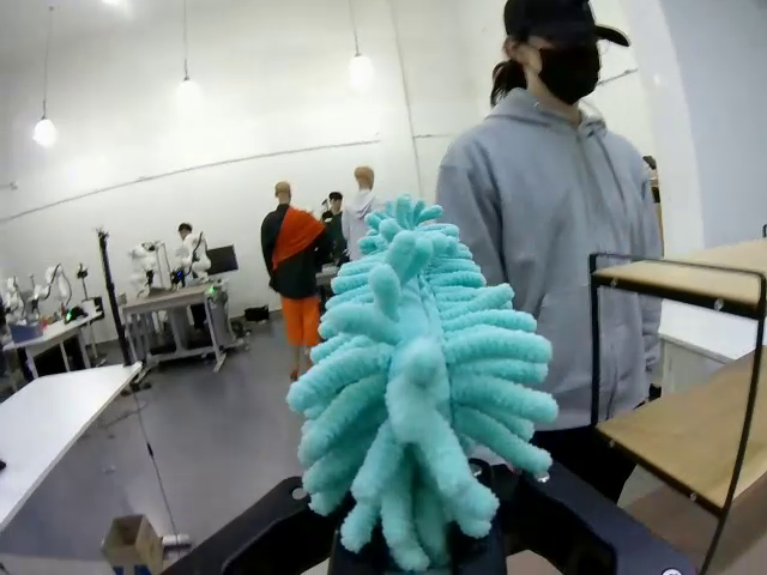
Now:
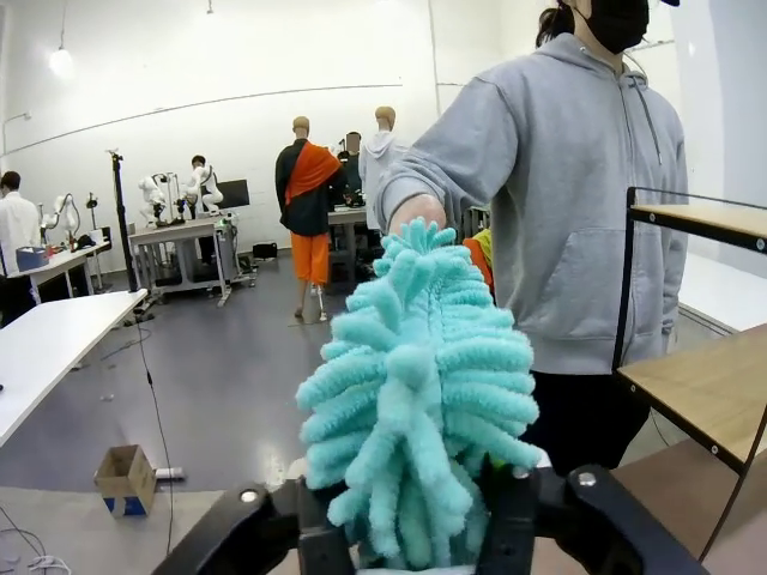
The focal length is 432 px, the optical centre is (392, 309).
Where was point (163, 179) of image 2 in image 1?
[151, 247]
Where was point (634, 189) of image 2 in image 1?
[595, 256]
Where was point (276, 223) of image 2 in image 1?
[265, 287]
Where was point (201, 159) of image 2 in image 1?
[188, 227]
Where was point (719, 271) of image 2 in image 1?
hidden
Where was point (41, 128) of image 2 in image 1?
[29, 198]
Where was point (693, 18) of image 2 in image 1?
[655, 48]
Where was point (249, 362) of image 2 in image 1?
[248, 428]
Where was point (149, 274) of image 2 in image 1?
[143, 343]
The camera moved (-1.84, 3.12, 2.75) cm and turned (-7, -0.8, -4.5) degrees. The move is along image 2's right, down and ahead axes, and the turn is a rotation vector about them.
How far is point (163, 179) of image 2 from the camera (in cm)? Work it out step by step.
Match in image 1: (151, 247)
Lens distortion: too large to triangulate
Depth ≈ 475.0 cm
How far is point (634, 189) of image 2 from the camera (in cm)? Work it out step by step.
Match in image 1: (595, 256)
Lens distortion: too large to triangulate
Depth ≈ 36.6 cm
